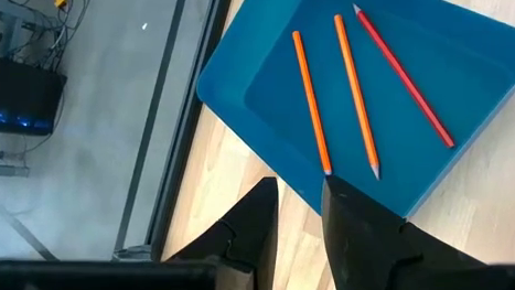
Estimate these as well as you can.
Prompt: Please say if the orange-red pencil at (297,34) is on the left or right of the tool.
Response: right

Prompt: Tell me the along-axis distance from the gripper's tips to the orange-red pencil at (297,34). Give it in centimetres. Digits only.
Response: 32.3

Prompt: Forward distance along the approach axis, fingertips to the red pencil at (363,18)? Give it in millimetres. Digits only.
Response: 282

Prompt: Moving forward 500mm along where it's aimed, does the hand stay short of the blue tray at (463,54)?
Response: no

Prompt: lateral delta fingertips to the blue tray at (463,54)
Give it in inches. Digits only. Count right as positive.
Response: 6.4

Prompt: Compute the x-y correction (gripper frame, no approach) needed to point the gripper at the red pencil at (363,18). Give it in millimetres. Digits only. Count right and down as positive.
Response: (91, -44)

